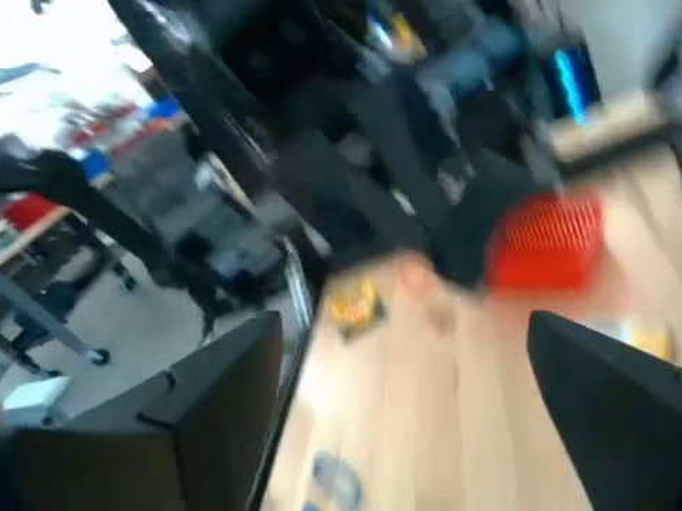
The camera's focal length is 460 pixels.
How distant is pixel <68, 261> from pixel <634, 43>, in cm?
419.6 cm
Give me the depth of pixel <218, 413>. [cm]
7.1 cm
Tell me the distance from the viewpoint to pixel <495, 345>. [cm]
49.6 cm
